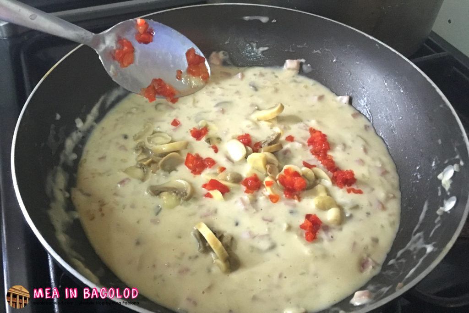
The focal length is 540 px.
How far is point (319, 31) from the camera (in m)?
0.409
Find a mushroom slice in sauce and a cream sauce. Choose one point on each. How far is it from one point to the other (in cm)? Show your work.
Mushroom slice in sauce: at (215, 247), depth ≈ 30.8 cm
Cream sauce: at (240, 214), depth ≈ 33.2 cm
Gap across the image ≈ 2.2 cm
Depth gap = 33.2 - 30.8 = 2.4 cm
Distance = √(gap across the image² + depth gap²) = √(2.2² + 2.4²) = 3.3 cm
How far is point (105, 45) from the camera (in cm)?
35.8
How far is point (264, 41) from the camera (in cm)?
42.7
